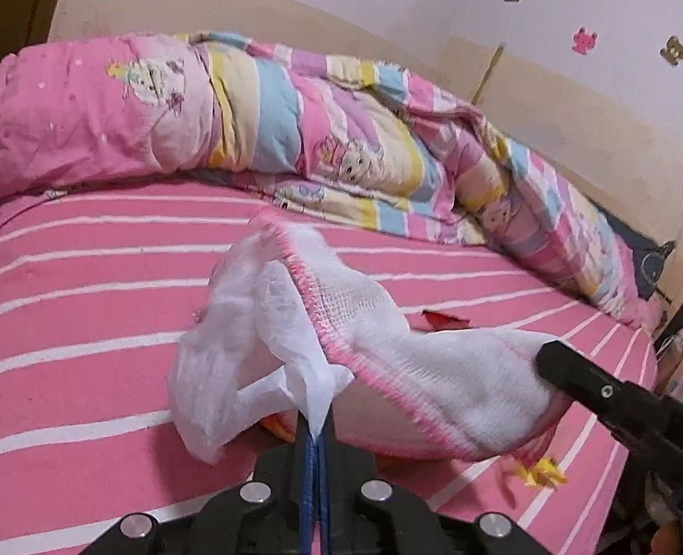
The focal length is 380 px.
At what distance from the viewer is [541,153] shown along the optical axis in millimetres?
1726

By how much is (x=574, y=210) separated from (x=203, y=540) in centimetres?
115.4

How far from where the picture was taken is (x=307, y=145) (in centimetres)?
56.9

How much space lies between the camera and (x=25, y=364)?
0.618 feet

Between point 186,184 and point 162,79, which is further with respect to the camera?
point 186,184

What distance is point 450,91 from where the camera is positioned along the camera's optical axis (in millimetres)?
2070

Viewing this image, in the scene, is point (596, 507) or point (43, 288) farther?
point (596, 507)

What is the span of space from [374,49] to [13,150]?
1.903m

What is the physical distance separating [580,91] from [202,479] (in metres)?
2.166

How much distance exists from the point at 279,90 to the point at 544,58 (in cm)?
185.4

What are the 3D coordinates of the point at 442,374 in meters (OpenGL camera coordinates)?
(0.041, -0.038, -0.147)

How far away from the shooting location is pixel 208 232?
0.428 m

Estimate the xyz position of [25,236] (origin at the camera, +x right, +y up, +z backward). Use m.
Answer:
(-0.325, 0.055, -0.294)

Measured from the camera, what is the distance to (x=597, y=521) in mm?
303

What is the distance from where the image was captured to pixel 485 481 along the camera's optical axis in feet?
0.881

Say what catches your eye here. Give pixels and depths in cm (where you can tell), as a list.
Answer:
- bed (69,364): 20.8 cm
- gauze cloth (440,376): 14.7 cm
- thin white tissue sheet (249,351)

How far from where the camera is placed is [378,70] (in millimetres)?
721

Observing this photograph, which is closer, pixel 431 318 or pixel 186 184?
pixel 431 318
